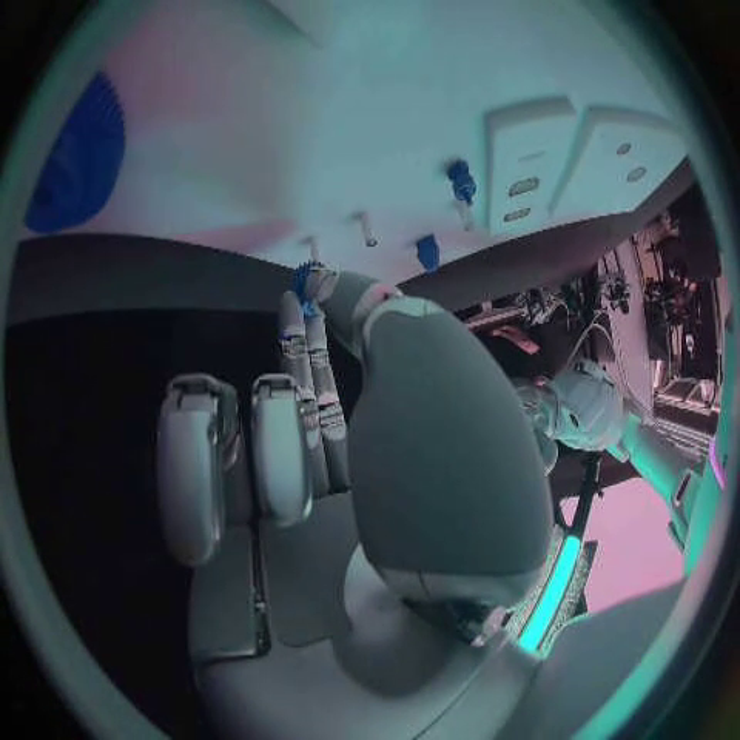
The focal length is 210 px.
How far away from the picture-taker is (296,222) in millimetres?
119

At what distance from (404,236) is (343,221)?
63mm

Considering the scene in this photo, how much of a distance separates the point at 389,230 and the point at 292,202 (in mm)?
82

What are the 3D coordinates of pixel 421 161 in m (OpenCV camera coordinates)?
(0.032, -0.093, 0.091)

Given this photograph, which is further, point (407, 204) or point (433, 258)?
point (433, 258)

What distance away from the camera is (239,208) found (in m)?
0.090

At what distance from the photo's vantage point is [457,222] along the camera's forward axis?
0.155m

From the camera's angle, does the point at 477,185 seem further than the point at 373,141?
Yes

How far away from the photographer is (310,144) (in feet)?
0.231

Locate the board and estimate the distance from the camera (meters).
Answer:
(310, 139), 0.068 meters

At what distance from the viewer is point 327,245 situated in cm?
15.5

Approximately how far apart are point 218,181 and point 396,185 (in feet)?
0.328

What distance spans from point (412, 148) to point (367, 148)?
24 millimetres

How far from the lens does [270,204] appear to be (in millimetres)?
96

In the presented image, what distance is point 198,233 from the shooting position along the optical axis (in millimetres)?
90

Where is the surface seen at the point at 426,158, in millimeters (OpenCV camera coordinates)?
(34, -93, 89)

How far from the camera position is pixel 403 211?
0.134 meters

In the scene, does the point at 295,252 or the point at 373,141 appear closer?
the point at 373,141
